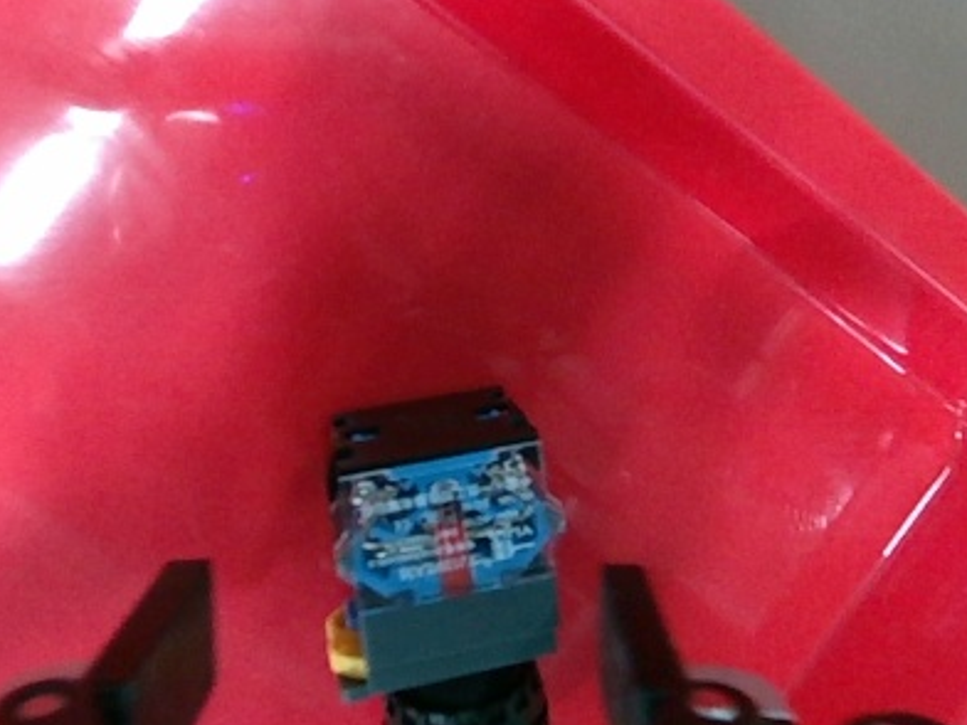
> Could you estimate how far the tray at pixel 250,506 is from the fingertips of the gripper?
The tray at pixel 250,506 is 3.3 centimeters away.
